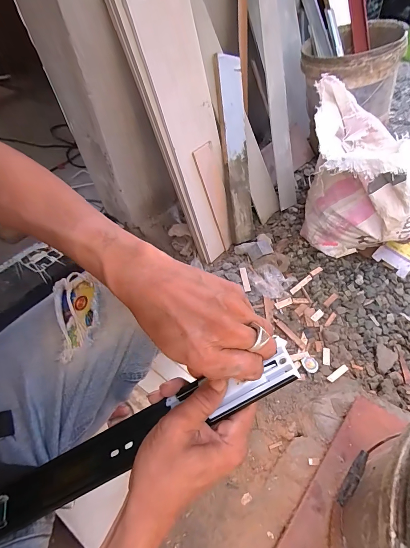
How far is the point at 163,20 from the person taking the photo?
0.66 m

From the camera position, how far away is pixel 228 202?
0.89 meters

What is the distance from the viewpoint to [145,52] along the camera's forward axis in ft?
2.28

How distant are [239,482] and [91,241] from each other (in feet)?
1.61

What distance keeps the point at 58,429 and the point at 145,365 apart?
0.10m

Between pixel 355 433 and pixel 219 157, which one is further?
pixel 219 157

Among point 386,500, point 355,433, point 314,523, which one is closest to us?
point 386,500

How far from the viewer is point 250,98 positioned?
113.3 cm

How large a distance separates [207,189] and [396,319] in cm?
62.2

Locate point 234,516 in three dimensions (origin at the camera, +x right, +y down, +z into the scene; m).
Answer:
(0.050, 0.402, 0.474)

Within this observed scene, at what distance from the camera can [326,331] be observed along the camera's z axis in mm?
724

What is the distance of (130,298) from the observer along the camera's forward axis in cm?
24.4

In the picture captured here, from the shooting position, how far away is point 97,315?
32.5 centimetres

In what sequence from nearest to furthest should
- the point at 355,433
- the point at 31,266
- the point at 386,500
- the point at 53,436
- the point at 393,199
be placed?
1. the point at 386,500
2. the point at 53,436
3. the point at 355,433
4. the point at 393,199
5. the point at 31,266

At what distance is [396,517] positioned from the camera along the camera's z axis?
0.21 metres

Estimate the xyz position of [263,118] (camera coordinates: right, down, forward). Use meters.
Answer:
(0.242, -0.610, 1.221)

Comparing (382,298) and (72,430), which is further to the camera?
(382,298)

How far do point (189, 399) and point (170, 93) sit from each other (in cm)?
74.0

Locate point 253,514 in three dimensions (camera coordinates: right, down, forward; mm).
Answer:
(82, 396, 467)

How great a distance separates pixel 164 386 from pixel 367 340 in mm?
618

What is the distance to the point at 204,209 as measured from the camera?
3.092 ft

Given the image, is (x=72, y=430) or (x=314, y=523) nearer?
(x=72, y=430)

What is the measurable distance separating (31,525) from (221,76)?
87.5 centimetres
